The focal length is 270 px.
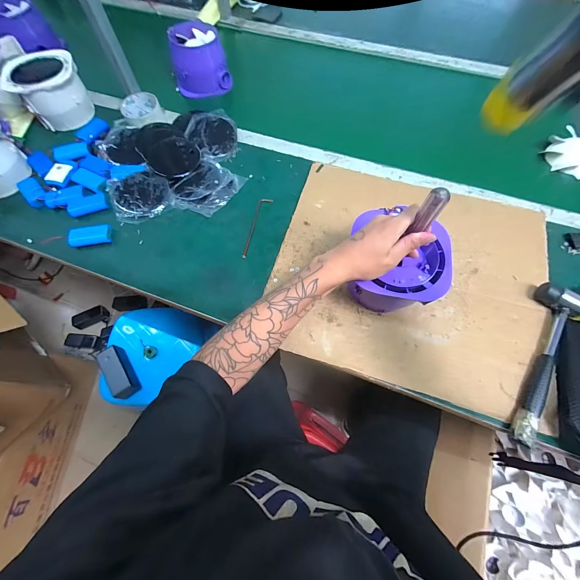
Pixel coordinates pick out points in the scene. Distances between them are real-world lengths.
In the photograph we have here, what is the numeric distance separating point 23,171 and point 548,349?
1.06 meters

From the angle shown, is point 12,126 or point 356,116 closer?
point 12,126

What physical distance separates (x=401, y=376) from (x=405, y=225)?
0.743ft

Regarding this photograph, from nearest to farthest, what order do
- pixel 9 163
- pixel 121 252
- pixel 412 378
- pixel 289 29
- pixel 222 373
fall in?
pixel 222 373
pixel 412 378
pixel 121 252
pixel 9 163
pixel 289 29

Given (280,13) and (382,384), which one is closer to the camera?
(382,384)

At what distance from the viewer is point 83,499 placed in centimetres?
20.4

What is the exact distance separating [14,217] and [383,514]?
84.1cm

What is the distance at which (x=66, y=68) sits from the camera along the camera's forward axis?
0.62 m

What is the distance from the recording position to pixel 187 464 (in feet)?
0.83

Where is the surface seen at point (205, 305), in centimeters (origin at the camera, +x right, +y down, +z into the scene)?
(-14.4, 2.6, 46.4)

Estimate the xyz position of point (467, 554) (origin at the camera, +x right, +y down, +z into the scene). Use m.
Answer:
(0.415, 0.617, 0.636)

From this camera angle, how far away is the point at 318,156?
23.82 inches

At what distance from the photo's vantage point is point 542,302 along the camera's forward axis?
17.38 inches

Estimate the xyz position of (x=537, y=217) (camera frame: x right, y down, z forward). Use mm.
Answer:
(476, -139, 524)

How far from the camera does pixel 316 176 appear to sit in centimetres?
56.6

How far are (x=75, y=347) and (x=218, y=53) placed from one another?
1.25 m

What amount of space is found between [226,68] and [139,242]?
52.3 cm

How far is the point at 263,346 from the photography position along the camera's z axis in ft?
1.08

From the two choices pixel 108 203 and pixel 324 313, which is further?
pixel 108 203

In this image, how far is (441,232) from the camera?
15.48 inches

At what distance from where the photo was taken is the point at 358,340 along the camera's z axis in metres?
0.43

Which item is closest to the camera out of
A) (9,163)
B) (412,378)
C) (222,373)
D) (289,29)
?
(222,373)

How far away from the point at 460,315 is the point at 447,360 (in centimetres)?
8.1
